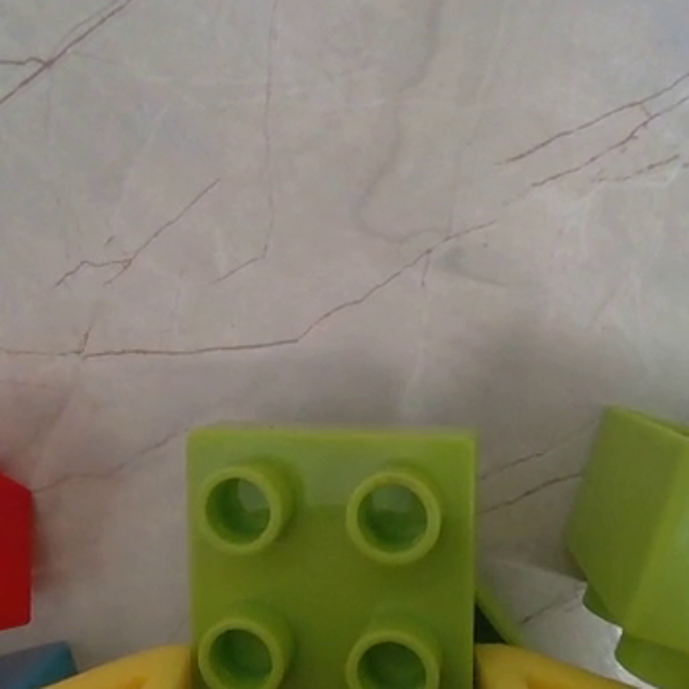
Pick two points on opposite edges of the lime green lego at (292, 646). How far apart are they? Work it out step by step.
Real size ≈ 2.9 cm
Edges: (193, 646), (472, 646)
Size in pixels = 472 − 193 = 279 px
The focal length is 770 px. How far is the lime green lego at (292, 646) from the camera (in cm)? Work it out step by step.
Distance from the camera = focal length × real size ÷ size in pixels = 770 × 2.9 ÷ 279 = 8.0 cm
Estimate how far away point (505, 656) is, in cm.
8.5
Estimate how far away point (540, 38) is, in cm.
9.7
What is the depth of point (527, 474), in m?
0.102
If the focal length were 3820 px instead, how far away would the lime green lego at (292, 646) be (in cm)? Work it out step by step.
Distance from the camera = focal length × real size ÷ size in pixels = 3820 × 2.9 ÷ 279 = 39.7 cm
